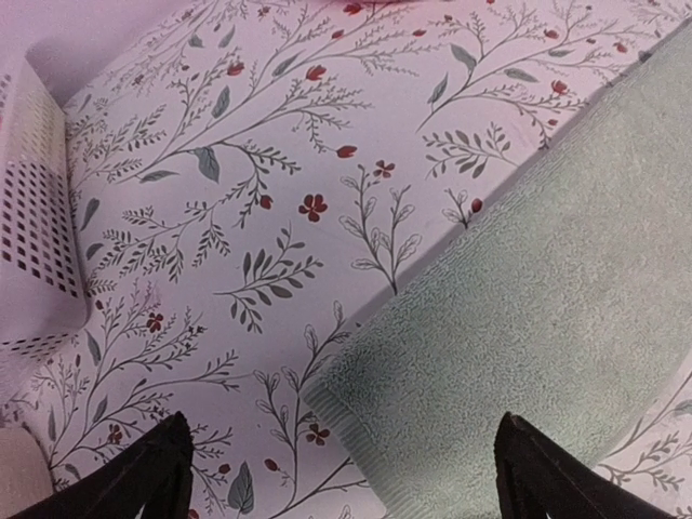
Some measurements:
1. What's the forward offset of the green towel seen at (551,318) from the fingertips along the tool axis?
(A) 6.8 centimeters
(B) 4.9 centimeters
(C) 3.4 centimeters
A
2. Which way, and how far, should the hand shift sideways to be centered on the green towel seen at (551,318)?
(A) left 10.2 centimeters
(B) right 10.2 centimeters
B
